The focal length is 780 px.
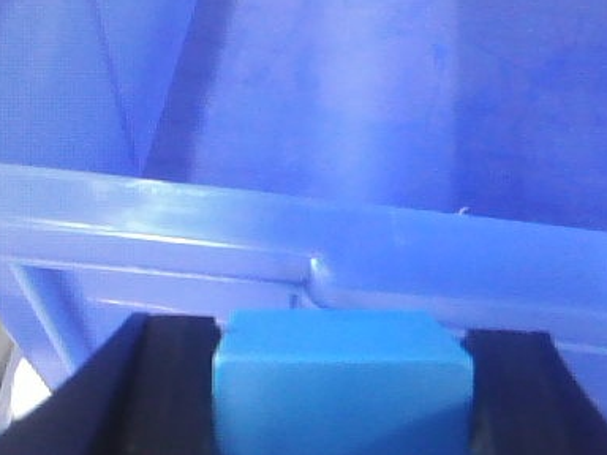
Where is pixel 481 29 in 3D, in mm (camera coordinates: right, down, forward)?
(105, -118, 459)

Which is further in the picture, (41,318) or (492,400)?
(41,318)

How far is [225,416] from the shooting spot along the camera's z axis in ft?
0.327

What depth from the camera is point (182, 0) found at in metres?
0.428

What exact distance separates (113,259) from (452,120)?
0.913 feet

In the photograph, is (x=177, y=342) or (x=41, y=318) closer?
(x=177, y=342)

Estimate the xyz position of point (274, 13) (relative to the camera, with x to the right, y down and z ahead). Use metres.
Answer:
(-0.017, -0.126, 0.458)

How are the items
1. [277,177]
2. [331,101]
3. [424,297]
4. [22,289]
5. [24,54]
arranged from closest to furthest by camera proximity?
1. [424,297]
2. [22,289]
3. [24,54]
4. [277,177]
5. [331,101]

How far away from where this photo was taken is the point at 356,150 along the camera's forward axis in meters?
0.402

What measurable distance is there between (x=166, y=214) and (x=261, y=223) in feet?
0.069

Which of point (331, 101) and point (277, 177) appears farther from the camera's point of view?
point (331, 101)

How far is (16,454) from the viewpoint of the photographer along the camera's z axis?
8.0 centimetres

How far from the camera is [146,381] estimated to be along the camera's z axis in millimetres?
102

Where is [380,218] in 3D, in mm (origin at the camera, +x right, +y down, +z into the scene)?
(17, -2, 175)

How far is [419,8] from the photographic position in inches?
18.38

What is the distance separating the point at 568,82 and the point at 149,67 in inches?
9.10

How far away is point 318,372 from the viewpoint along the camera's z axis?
9.9cm

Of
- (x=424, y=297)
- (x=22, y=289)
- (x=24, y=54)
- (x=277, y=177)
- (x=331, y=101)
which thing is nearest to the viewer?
(x=424, y=297)

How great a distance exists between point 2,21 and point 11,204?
82 millimetres

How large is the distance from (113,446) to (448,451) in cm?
4.2

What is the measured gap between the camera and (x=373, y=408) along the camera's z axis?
10.0 centimetres

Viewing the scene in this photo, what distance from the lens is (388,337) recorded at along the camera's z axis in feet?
0.356

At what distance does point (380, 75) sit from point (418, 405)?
1.153ft
